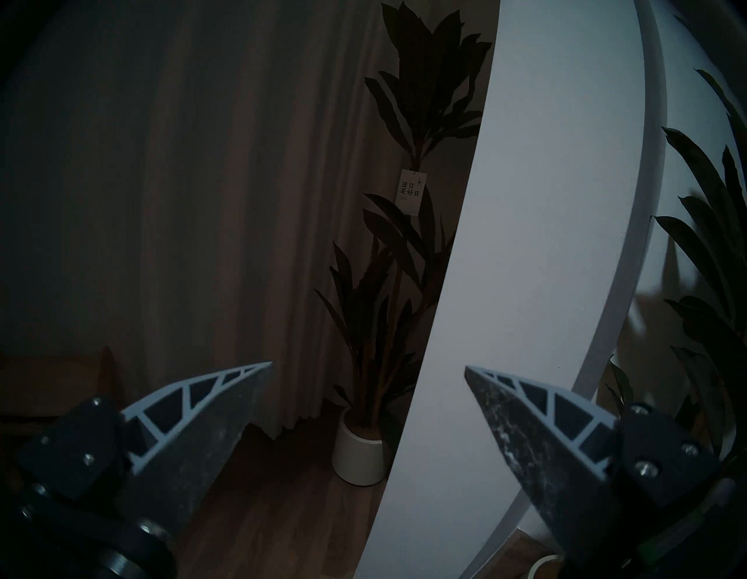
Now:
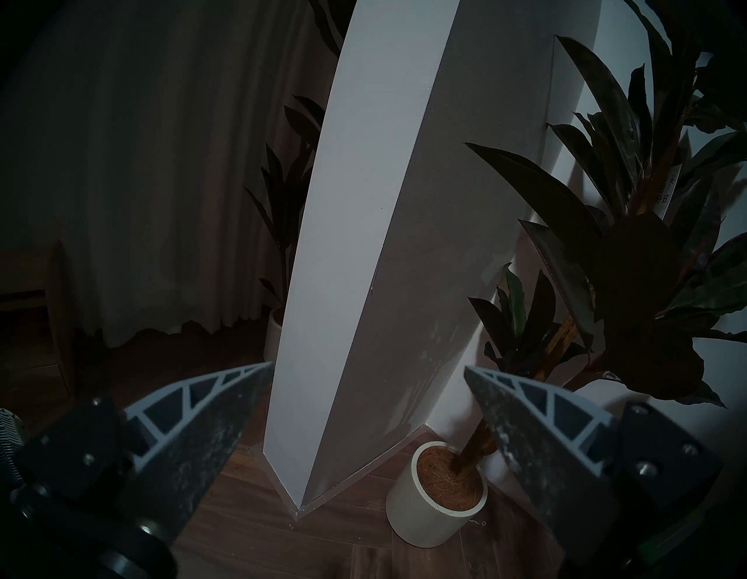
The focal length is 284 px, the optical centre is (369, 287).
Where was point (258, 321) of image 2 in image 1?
[320, 421]
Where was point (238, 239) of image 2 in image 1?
[303, 338]
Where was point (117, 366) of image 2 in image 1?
hidden
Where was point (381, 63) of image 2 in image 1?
[542, 193]
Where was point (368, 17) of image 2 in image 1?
[510, 131]
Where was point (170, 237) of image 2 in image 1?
[234, 342]
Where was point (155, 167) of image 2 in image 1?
[219, 272]
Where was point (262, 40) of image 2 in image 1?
[325, 135]
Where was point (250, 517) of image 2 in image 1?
out of view
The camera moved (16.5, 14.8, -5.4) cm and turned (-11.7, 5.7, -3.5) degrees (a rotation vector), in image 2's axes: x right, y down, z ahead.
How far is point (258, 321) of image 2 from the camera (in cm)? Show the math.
In image 1: (320, 421)
Lens distortion: small
With the camera's turn undone = (320, 421) rotated by (11.7, -5.7, 3.5) degrees = (289, 354)
Parallax in y = 354 - 321 = 33 px
Pixels from centre = 354 - 287 = 67 px
Depth = (focal length * move down - pixels from centre * move ahead) / parallax = (284 * 14.8 - 67 * (-5.4)) / 33 = (4203.2 - (-361.8)) / 33 = 4565 / 33 = 138.3 cm
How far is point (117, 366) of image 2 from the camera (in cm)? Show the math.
In image 1: hidden, so can't triangulate
Estimated depth ~ 88.5 cm
